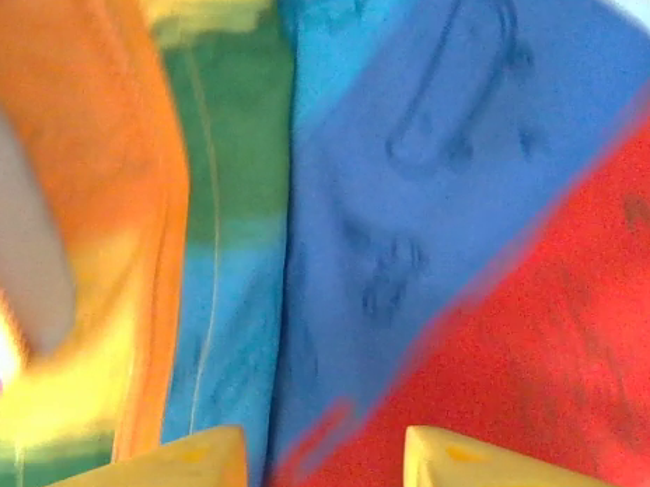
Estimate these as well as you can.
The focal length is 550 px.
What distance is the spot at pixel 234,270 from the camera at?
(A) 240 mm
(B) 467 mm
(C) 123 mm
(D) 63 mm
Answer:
(C) 123 mm
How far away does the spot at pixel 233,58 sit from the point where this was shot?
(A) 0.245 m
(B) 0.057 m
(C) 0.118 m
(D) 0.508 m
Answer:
(C) 0.118 m
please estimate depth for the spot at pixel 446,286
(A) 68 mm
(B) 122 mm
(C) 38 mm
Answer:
(B) 122 mm
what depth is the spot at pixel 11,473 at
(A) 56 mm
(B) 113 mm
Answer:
(B) 113 mm
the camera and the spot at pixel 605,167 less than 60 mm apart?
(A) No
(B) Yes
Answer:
(A) No
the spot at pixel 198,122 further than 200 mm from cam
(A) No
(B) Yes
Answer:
(A) No
